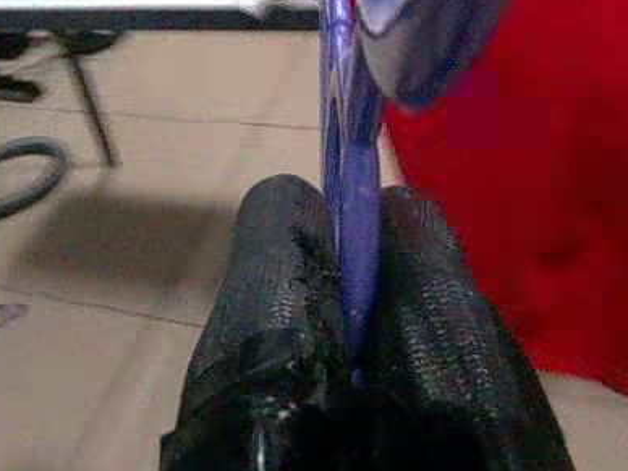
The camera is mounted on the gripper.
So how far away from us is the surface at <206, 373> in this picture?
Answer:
About 62 mm.
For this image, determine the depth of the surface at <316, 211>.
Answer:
About 80 mm.
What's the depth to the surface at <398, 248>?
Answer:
About 74 mm.
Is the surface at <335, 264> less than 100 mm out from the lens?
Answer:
Yes.
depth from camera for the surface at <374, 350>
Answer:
About 67 mm.
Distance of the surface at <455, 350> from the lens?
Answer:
About 63 mm.
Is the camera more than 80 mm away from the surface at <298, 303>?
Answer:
No.
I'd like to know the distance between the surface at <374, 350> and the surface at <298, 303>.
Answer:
About 9 mm.
